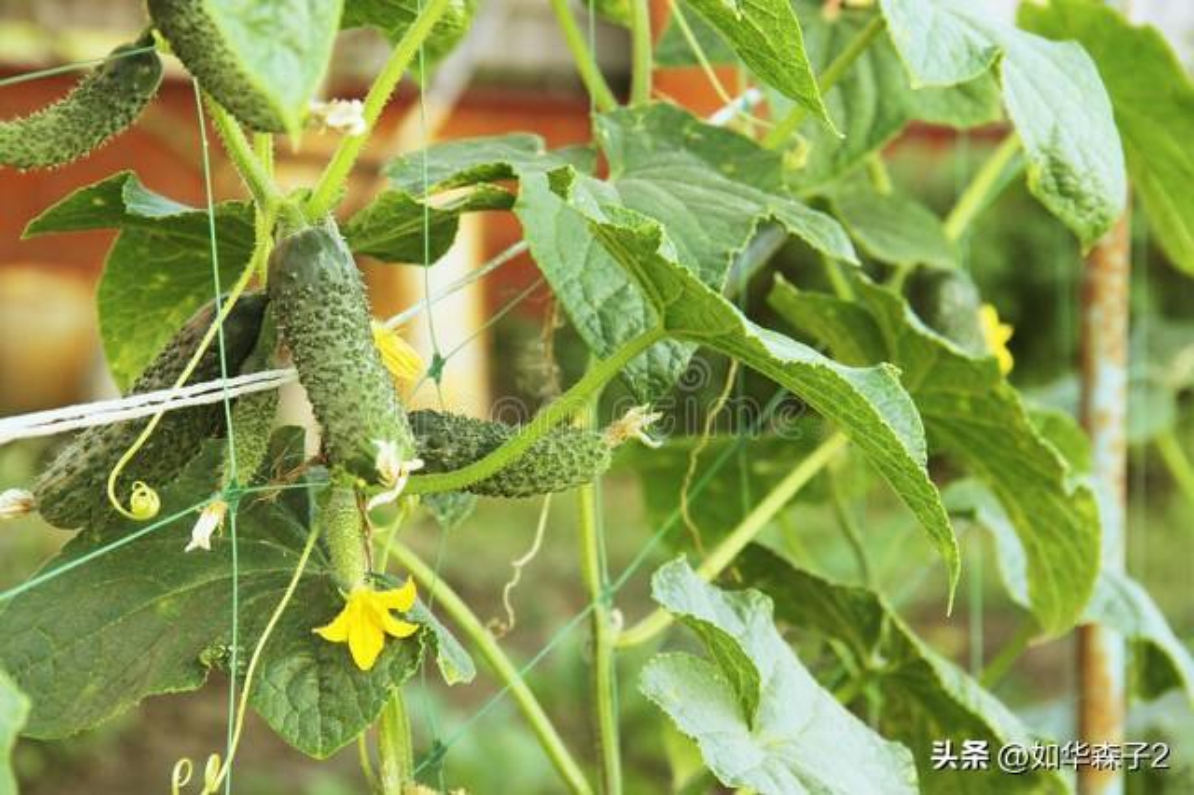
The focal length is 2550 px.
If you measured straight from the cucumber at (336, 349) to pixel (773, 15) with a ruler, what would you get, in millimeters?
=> 223
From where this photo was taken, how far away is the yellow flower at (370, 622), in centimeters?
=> 101.4
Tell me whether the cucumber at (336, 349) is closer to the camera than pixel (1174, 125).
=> yep
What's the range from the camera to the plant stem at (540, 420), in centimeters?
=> 103.4
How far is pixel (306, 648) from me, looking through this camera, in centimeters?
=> 104.0
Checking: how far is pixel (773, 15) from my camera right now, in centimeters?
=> 100.8
